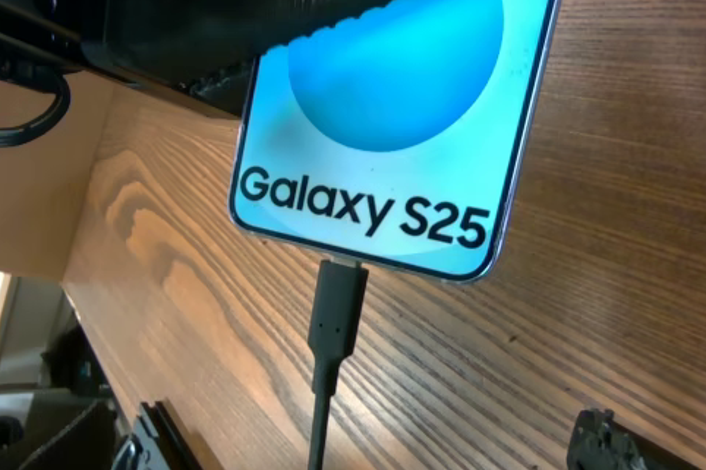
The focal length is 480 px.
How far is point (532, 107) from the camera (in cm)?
9.9
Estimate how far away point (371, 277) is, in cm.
27.2
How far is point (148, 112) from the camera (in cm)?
55.0
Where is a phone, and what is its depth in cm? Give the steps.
Pixel: (387, 114)
Edges: (253, 80), (524, 143)
Size in pixels = sqrt((524 - 253)^2 + (143 - 80)^2) = 278 px
Actual size: about 6.8 cm
Distance from the camera = focal length * actual size / size in pixels = 480 * 6.8 / 278 = 11.7 cm
